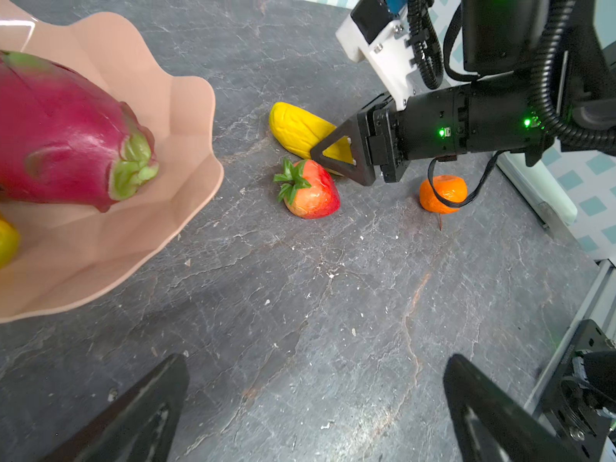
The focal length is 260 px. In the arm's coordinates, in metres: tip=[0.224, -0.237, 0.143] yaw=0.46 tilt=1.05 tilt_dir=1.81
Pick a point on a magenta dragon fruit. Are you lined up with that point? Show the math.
Magenta dragon fruit: at (40, 132)
Going straight down, the gripper lands at: (248, 383)
Gap right in the picture ≈ -0.145 m
Gap up in the picture ≈ 0.112 m
Picture right, in the arm's axes = (cos(yaw), sin(yaw)) = (cos(0.46), sin(0.46)) = (0.896, 0.444)
Picture up, in the arm's axes = (-sin(yaw), cos(yaw)) = (-0.444, 0.896)
Move = gap right · picture right + gap up · picture up = -0.145 · (0.896, 0.444) + 0.112 · (-0.444, 0.896) = (-0.180, 0.036) m
New position = tip + move = (0.224, -0.237) + (-0.180, 0.036) = (0.044, -0.201) m
Length of the move = √((-0.180)² + 0.036²) = 0.184 m
Lined up (within 0.02 m)? 0.184 ≥ 0.02, so no
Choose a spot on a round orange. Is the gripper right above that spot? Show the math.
Round orange: at (443, 191)
Going straight down, the gripper lands at: (248, 383)
Gap right in the picture ≈ 0.215 m
Gap up in the picture ≈ 0.199 m
Picture right, in the arm's axes = (cos(yaw), sin(yaw)) = (cos(0.46), sin(0.46)) = (0.896, 0.444)
Picture up, in the arm's axes = (-sin(yaw), cos(yaw)) = (-0.444, 0.896)
Move = gap right · picture right + gap up · picture up = 0.215 · (0.896, 0.444) + 0.199 · (-0.444, 0.896) = (0.104, 0.274) m
New position = tip + move = (0.224, -0.237) + (0.104, 0.274) = (0.328, 0.037) m
Length of the move = √(0.104² + 0.274²) = 0.293 m
Lined up (within 0.02 m)? 0.293 ≥ 0.02, so no
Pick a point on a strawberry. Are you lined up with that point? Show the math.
Strawberry: at (312, 191)
Going straight down, the gripper lands at: (248, 383)
Gap right in the picture ≈ 0.035 m
Gap up in the picture ≈ 0.149 m
Picture right, in the arm's axes = (cos(yaw), sin(yaw)) = (cos(0.46), sin(0.46)) = (0.896, 0.444)
Picture up, in the arm's axes = (-sin(yaw), cos(yaw)) = (-0.444, 0.896)
Move = gap right · picture right + gap up · picture up = 0.035 · (0.896, 0.444) + 0.149 · (-0.444, 0.896) = (-0.035, 0.149) m
New position = tip + move = (0.224, -0.237) + (-0.035, 0.149) = (0.189, -0.088) m
Length of the move = √((-0.035)² + 0.149²) = 0.153 m
Lined up (within 0.02 m)? 0.153 ≥ 0.02, so no
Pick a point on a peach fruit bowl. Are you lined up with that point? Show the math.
Peach fruit bowl: at (163, 119)
Going straight down, the gripper lands at: (248, 383)
Gap right in the picture ≈ -0.110 m
Gap up in the picture ≈ 0.200 m
Picture right, in the arm's axes = (cos(yaw), sin(yaw)) = (cos(0.46), sin(0.46)) = (0.896, 0.444)
Picture up, in the arm's axes = (-sin(yaw), cos(yaw)) = (-0.444, 0.896)
Move = gap right · picture right + gap up · picture up = -0.110 · (0.896, 0.444) + 0.200 · (-0.444, 0.896) = (-0.187, 0.130) m
New position = tip + move = (0.224, -0.237) + (-0.187, 0.130) = (0.037, -0.107) m
Length of the move = √((-0.187)² + 0.130²) = 0.228 m
Lined up (within 0.02 m)? 0.228 ≥ 0.02, so no
